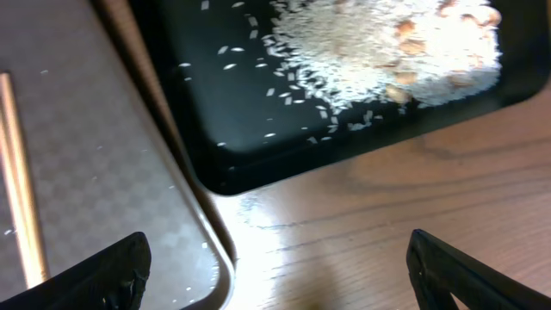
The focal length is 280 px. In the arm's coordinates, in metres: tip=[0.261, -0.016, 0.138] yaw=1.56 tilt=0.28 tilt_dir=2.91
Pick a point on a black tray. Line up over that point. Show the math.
Black tray: pixel (222, 108)
Going straight down, the gripper lands at: (263, 174)
Error right in the image ≈ -0.033 m
Error up in the image ≈ 0.051 m
Image right, in the arm's axes = (cos(yaw), sin(yaw)) = (cos(1.56), sin(1.56)) = (0.011, 1.000)
Image up, in the arm's axes = (-sin(yaw), cos(yaw)) = (-1.000, 0.011)
Move = error right × image right + error up × image up = -0.033 × (0.011, 1.000) + 0.051 × (-1.000, 0.011) = (-0.051, -0.032) m
New position = tip + move = (0.261, -0.016) + (-0.051, -0.032) = (0.210, -0.048) m
Length of the move = √((-0.051)² + (-0.032)²) = 0.060 m
Lined up before moving (within 0.02 m)? 0.060 ≥ 0.02, so no
